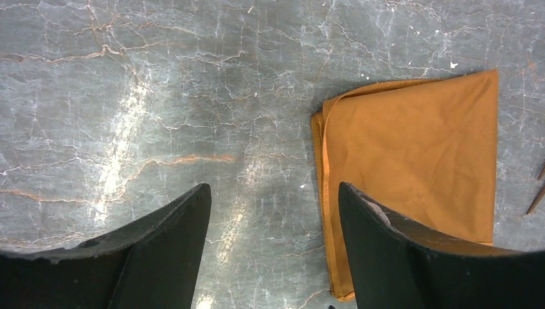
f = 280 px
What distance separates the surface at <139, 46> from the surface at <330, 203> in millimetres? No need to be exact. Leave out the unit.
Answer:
236
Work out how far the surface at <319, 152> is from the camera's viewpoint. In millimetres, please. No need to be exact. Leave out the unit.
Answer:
284
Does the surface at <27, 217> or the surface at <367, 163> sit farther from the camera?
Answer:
surface at <367, 163>
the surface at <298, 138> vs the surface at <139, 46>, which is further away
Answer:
surface at <298, 138>
